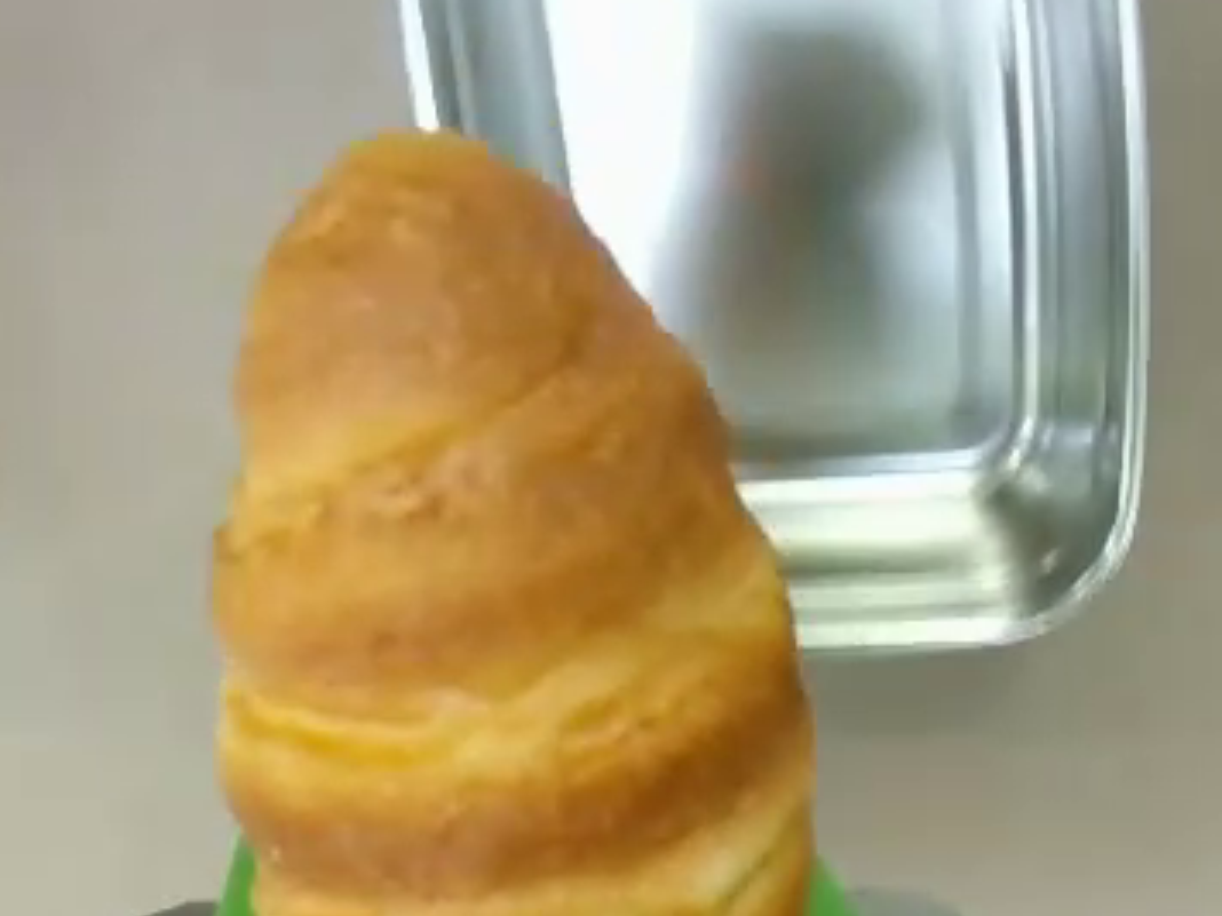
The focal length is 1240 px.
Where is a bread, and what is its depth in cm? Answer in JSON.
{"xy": [523, 739], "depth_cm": 9.3}
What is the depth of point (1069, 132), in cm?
22.4
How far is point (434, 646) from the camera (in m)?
0.093
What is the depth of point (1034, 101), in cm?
23.4
